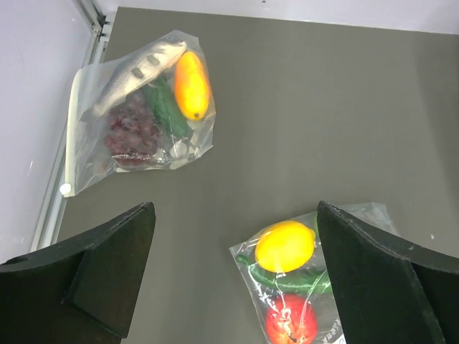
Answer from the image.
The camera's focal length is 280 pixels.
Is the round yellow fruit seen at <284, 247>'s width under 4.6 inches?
Yes
